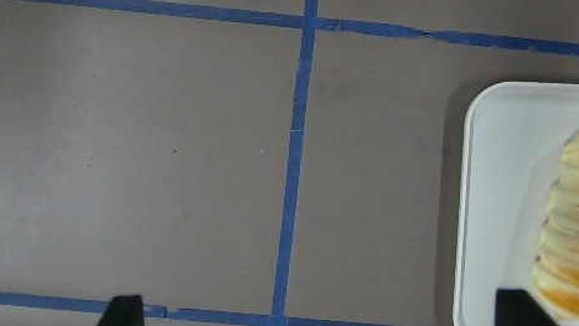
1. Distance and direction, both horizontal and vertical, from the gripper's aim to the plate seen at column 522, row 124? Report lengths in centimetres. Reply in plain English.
Shift it 18.4 centimetres right and 0.6 centimetres up.
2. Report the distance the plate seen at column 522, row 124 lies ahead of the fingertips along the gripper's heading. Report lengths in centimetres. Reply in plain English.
Around 30.1 centimetres forward.
